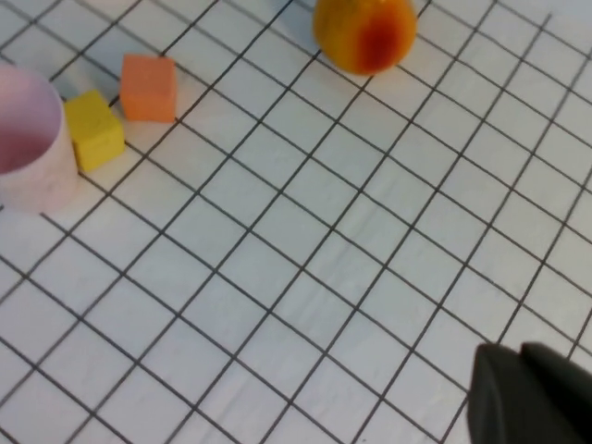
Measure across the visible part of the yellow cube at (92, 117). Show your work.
Actual size ≈ 5.0 cm
Opposite edges: (86, 93), (104, 162)
Apparent size = √((104 − 86)² + (162 − 93)²) = 71 px
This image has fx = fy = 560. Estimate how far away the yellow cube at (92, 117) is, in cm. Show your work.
Depth = focal length × actual size / apparent size = 560 × 5.0 / 71 = 39.4 cm
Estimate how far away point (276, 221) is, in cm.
42.5
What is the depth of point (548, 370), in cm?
9.8
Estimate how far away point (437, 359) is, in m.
0.409
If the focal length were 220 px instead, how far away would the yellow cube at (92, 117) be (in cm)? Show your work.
Depth = focal length × actual size / apparent size = 220 × 5.0 / 71 = 15.5 cm
